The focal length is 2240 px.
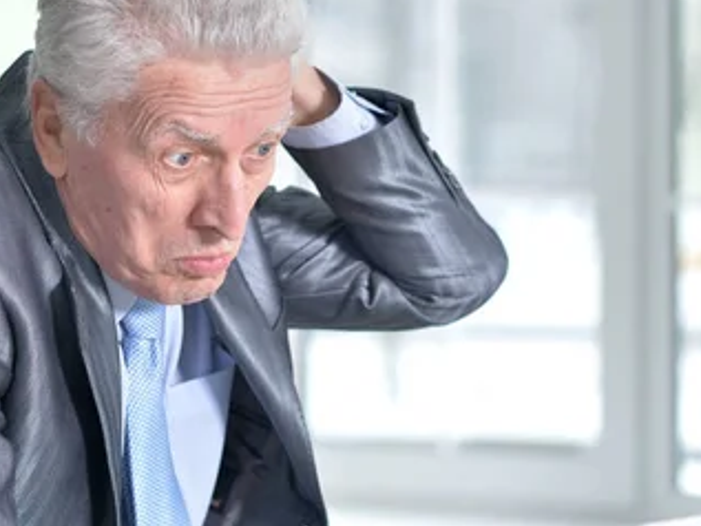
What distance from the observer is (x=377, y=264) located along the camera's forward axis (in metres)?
2.52

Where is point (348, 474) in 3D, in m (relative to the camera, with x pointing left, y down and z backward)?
(0.00, 0.40, -4.25)

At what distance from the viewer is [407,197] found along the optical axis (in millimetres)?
2465

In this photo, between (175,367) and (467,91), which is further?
(467,91)

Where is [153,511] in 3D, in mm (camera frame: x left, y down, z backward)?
(186, 235, -2118)

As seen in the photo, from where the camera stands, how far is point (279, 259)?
2456mm

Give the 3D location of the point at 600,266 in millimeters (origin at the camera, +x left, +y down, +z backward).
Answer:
(-446, 6, -4001)

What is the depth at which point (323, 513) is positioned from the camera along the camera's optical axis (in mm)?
2265

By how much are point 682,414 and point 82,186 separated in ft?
7.19

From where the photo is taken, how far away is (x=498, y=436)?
4.17 m

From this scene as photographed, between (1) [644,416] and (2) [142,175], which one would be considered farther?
(1) [644,416]

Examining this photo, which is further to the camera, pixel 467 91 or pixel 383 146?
pixel 467 91

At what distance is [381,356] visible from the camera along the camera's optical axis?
13.8 ft

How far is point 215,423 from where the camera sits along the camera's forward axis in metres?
2.24

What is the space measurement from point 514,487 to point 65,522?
7.05 ft

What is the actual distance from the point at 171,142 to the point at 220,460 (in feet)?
1.38

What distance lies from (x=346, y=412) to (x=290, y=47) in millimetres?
2307

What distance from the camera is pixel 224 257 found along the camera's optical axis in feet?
6.69

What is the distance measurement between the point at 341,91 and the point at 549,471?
183 cm

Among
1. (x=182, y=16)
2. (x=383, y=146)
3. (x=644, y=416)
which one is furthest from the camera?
(x=644, y=416)

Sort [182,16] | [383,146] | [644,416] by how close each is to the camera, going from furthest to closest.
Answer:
[644,416] > [383,146] > [182,16]

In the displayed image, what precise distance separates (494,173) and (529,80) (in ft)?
0.60

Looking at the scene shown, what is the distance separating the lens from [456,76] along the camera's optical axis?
4.13 meters
